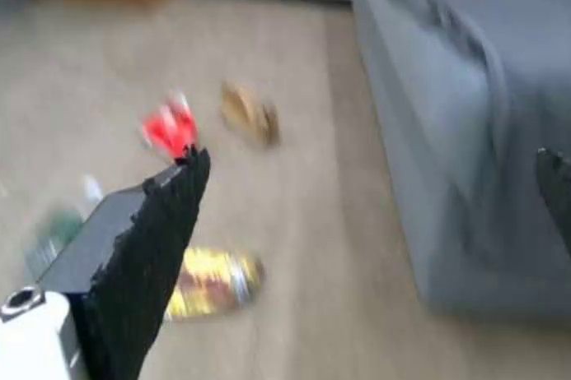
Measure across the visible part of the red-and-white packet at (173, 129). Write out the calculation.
Actual span: about 9.4 cm
Edge pixels: (155, 146), (191, 114)
Span in the image = sqrt((191 - 155)^2 + (146 - 114)^2) = 48 px
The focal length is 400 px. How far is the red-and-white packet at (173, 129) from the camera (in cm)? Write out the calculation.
Distance = focal length * actual span / span in the image = 400 * 9.4 / 48 = 78.3 cm
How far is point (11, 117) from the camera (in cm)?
88.3
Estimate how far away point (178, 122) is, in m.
0.838
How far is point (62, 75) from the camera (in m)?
1.065
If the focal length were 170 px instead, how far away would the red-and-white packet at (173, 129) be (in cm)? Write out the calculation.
Distance = focal length * actual span / span in the image = 170 * 9.4 / 48 = 33.3 cm
